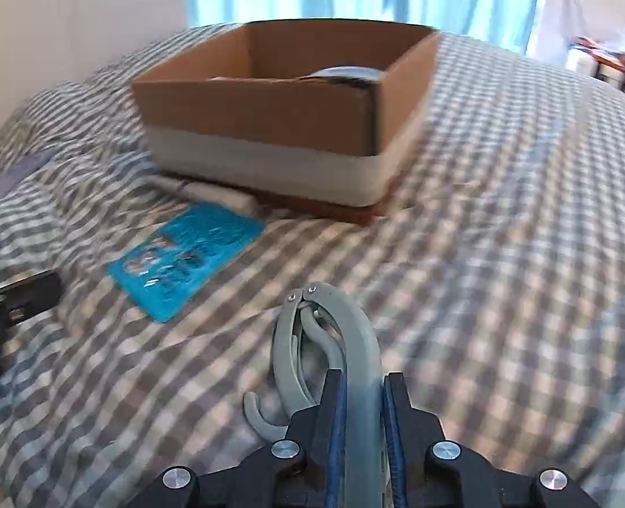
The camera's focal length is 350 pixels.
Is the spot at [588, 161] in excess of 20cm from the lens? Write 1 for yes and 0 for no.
1
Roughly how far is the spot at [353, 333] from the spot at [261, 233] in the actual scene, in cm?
12.0cm
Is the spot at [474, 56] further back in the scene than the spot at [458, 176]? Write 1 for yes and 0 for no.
1
